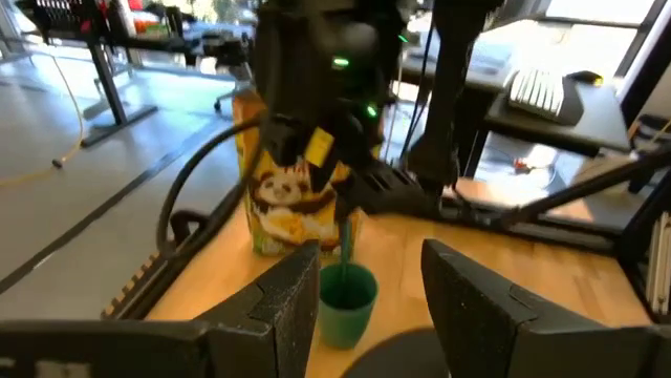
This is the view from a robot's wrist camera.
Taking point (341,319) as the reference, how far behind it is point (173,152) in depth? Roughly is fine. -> 2.1 m.
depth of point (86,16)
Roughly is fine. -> 1.8 m.
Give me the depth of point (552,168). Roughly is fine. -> 2.4 m.
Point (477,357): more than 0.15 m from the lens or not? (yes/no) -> No.
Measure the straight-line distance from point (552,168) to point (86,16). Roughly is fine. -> 3.0 m.
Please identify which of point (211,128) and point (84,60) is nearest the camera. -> Point (211,128).
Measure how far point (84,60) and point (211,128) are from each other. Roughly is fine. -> 1.9 m.
